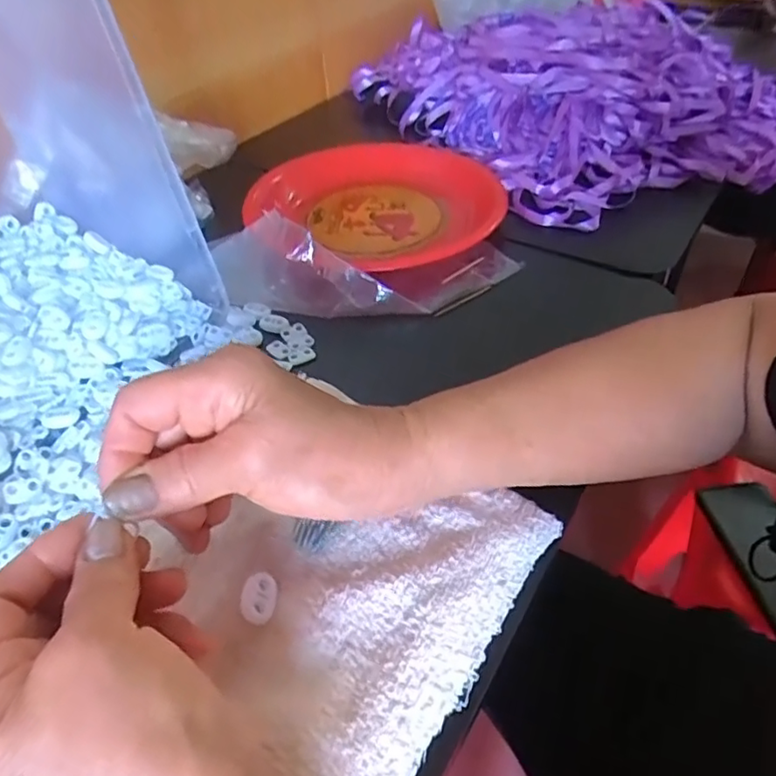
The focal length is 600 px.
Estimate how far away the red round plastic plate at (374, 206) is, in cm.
54.6
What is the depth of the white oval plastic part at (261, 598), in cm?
26.9
